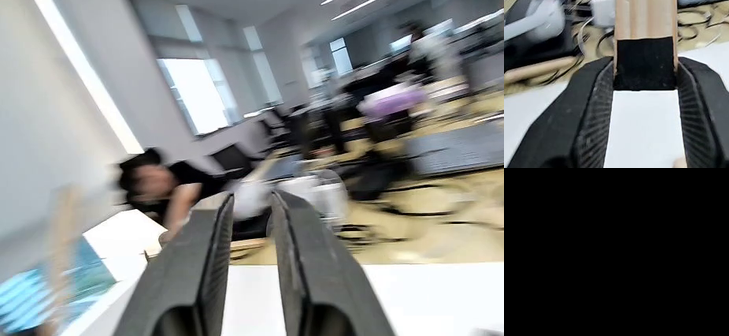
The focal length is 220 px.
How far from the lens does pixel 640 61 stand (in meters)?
0.10

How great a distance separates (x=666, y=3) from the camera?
101 mm

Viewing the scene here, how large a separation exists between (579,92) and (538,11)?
0.51 m

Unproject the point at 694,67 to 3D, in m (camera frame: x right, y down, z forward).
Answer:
(0.030, -0.006, 0.081)

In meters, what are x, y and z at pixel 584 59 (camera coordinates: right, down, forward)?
(-0.076, -0.060, 0.531)

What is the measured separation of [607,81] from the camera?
0.285ft

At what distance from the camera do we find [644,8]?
0.10 m

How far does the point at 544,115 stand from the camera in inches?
2.62

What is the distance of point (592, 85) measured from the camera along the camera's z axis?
7.5cm

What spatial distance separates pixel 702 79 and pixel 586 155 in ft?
0.14

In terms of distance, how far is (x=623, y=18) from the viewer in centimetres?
10.5

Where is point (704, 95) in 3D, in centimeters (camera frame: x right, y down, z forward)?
(2.8, 0.4, 6.6)

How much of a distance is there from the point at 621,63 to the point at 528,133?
0.167 feet

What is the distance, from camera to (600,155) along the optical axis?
0.07 meters

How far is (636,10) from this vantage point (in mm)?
104
